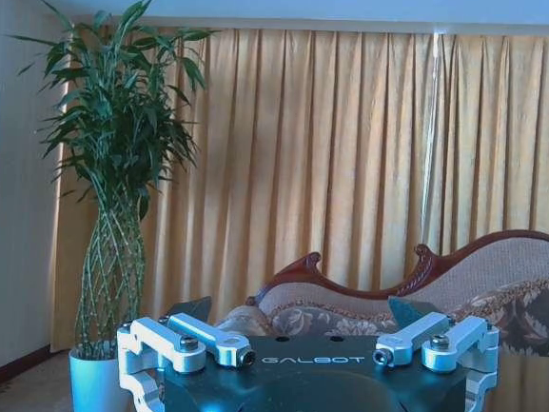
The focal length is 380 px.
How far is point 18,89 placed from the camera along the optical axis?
2266 mm

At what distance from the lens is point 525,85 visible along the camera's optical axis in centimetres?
245.1

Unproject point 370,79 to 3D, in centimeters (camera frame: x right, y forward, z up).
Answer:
(64.6, 252.2, 84.9)

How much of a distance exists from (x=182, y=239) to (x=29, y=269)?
0.976 metres

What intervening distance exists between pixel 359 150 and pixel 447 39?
95.0 centimetres

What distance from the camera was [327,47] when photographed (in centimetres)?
255.3

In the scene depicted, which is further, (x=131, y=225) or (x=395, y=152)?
(x=395, y=152)

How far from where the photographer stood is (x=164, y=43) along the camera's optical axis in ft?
6.335

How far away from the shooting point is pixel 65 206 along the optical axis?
261.8cm

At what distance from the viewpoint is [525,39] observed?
246.4 cm

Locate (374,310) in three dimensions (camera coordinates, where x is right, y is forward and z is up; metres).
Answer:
(0.488, 1.803, -0.512)

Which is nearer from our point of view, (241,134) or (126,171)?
(126,171)

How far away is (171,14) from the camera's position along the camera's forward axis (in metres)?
2.382

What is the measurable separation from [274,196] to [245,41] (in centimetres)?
108.6

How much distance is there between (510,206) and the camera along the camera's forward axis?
2425mm

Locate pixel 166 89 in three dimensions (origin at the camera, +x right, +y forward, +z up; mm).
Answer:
(-741, 2597, 794)

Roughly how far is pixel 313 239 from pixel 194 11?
1613mm

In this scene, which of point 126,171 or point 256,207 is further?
point 256,207

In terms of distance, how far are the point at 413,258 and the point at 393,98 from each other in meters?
1.067

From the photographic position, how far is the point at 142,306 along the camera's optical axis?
2.545m

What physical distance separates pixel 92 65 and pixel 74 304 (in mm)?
1648
